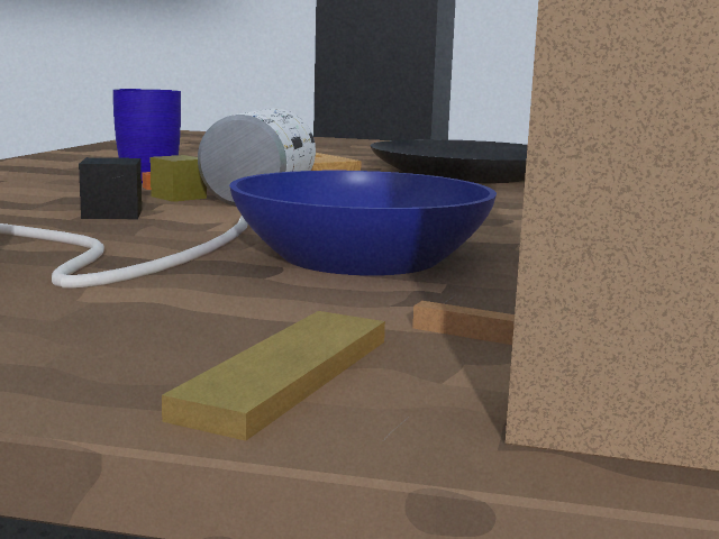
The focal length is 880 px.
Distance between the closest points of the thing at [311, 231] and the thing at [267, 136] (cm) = 9.4
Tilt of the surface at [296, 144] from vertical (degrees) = 19
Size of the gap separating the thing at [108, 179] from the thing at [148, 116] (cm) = 13.9
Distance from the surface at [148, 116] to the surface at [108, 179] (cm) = 18.3
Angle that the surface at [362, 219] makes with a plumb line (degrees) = 18
